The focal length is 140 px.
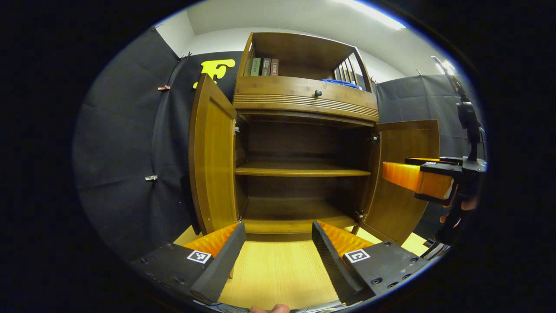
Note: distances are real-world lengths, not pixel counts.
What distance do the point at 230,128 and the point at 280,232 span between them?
1.646ft

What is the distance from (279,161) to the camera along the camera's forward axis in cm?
78.0

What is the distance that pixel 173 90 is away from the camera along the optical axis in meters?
0.684

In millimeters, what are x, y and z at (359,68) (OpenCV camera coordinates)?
(832, -1039, 944)

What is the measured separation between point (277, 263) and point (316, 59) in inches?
49.55

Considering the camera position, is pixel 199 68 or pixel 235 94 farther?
pixel 199 68

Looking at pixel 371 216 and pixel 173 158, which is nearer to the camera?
pixel 371 216

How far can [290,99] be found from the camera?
41.8cm

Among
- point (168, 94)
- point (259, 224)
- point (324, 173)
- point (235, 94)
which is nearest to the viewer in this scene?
point (235, 94)

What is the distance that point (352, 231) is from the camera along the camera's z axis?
549 mm

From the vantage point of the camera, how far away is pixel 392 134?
0.352 metres

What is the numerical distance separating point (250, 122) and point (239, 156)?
31.9 centimetres

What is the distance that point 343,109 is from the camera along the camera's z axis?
1.394ft

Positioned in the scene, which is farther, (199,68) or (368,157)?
(199,68)

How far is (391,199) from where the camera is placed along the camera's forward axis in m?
0.343

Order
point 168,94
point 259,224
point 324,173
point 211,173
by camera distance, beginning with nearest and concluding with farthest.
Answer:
point 211,173 → point 324,173 → point 259,224 → point 168,94

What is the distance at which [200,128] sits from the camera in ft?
0.562

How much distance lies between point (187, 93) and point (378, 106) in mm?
1667

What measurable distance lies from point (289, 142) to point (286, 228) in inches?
20.82

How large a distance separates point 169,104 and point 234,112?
0.757 metres

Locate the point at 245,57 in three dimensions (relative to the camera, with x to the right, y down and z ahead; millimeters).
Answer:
(-137, -499, 437)

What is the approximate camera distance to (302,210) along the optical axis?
736 mm

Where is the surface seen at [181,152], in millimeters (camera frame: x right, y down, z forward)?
(-642, -45, 777)
